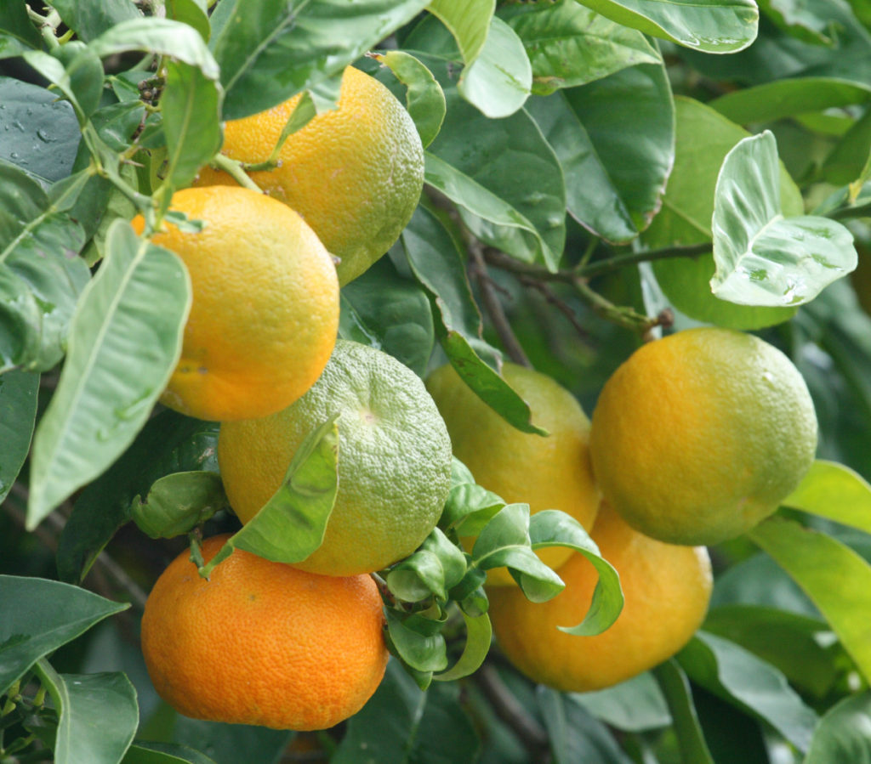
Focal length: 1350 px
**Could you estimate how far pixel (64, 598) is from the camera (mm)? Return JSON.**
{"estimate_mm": 429}

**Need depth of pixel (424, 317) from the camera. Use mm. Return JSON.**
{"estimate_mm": 488}

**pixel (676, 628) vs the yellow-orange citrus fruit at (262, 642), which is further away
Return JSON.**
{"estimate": "pixel (676, 628)"}

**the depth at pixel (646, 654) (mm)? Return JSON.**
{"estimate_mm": 571}

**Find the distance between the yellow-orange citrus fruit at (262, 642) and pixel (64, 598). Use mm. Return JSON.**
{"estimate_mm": 70}

